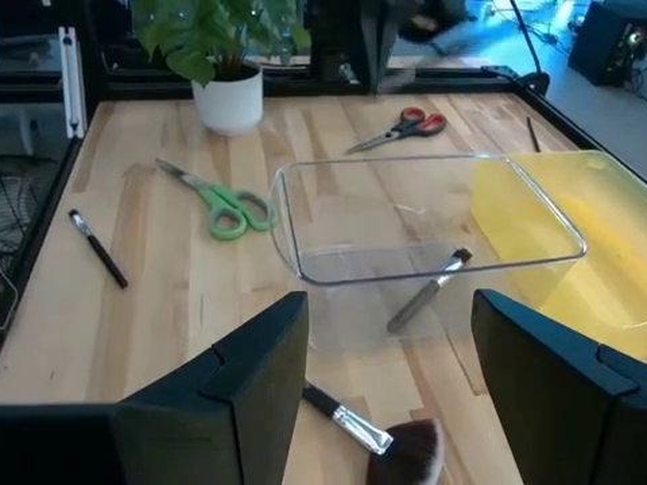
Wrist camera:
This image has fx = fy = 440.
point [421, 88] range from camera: 0.787m
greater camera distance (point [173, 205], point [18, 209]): Point [18, 209]
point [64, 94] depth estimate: 0.616m
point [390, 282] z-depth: 0.301m
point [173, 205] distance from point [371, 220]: 0.226m
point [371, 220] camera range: 0.510m
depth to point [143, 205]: 0.512m
